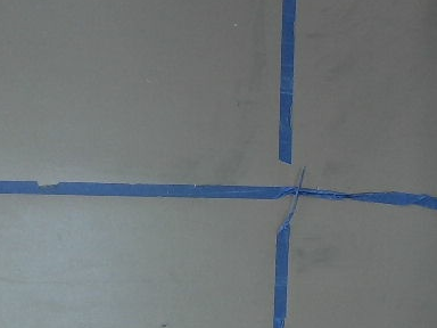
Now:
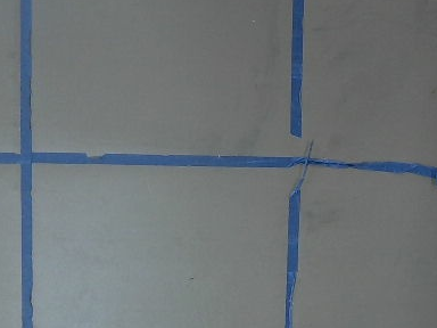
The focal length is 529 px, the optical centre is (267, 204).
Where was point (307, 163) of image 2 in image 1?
[298, 194]
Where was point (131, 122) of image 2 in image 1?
[90, 145]
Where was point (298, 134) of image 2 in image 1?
[288, 160]
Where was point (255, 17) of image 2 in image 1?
[237, 21]
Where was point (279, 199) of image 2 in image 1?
[265, 235]
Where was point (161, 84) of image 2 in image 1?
[125, 101]
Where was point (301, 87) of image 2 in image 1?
[291, 104]
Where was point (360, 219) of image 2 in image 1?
[358, 257]
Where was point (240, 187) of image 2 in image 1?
[220, 221]
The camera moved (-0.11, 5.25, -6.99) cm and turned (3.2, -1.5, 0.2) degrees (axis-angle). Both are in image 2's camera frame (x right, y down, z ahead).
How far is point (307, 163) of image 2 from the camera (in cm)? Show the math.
Match in image 1: (298, 194)
Lens distortion: small
With the camera's turn undone = (298, 194) rotated by (-3.2, 1.5, -0.2) degrees = (312, 223)
Shift in y = 223 - 163 = 60 px
Pixels from centre = 223 - 204 = 19 px
Depth = (focal length × move down - pixels from centre × move ahead) / shift = (529 × 5.25 - 19 × (-6.99)) / 60 = (2777.25 - (-132.81)) / 60 = 2910.06 / 60 = 48.5 cm
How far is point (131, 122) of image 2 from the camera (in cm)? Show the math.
Match in image 1: (90, 145)
Lens distortion: small
With the camera's turn undone = (90, 145) rotated by (-3.2, 1.5, -0.2) degrees = (106, 176)
Shift in y = 176 - 122 = 54 px
Pixels from centre = 176 - 204 = -28 px
Depth = (focal length × move down - pixels from centre × move ahead) / shift = (529 × 5.25 - (-28) × (-6.99)) / 54 = (2777.25 - 195.72) / 54 = 2581.53 / 54 = 47.8 cm
